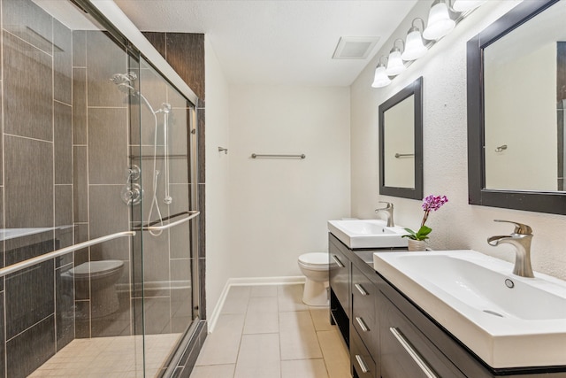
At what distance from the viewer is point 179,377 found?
1506 mm

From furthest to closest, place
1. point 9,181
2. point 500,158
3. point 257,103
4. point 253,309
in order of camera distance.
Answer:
point 257,103, point 253,309, point 9,181, point 500,158

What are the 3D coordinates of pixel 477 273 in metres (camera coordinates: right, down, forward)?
(0.78, 0.34, 1.04)

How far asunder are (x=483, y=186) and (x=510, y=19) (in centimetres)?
68

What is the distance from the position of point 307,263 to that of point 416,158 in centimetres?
134

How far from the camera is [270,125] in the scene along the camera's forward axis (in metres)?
3.04

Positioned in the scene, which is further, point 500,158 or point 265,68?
point 265,68

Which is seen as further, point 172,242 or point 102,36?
point 172,242

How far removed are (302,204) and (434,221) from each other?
1.69 meters

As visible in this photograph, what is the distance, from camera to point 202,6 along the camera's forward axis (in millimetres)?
1709

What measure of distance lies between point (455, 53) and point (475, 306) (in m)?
1.23

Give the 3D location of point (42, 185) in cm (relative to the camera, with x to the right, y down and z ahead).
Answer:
(-144, -2, 154)

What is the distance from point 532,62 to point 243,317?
8.23 ft

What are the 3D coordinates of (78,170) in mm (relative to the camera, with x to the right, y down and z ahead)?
(-1312, -119, 1646)

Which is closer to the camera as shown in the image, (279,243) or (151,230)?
(151,230)

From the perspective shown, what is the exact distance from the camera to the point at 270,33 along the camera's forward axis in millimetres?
2012

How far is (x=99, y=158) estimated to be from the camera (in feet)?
5.14

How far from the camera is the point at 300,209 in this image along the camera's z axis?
3084 millimetres

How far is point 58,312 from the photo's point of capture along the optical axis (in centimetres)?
163

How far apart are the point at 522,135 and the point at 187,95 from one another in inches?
76.0

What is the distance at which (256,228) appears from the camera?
10.0 feet

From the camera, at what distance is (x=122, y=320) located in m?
1.50

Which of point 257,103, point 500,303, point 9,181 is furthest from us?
point 257,103
